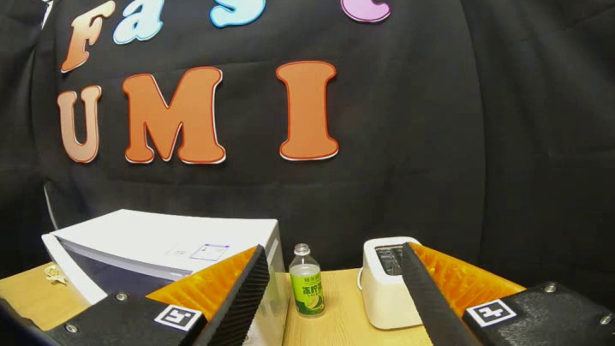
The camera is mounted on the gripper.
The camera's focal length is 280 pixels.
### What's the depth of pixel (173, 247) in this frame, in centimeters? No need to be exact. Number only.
41

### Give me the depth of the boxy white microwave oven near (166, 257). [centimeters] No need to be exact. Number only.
37

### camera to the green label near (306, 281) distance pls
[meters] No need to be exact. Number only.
0.51

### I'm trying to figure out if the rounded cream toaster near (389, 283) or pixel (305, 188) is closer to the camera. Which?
rounded cream toaster near (389, 283)

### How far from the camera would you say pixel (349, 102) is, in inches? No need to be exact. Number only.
29

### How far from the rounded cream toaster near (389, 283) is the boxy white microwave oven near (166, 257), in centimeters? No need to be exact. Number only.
35

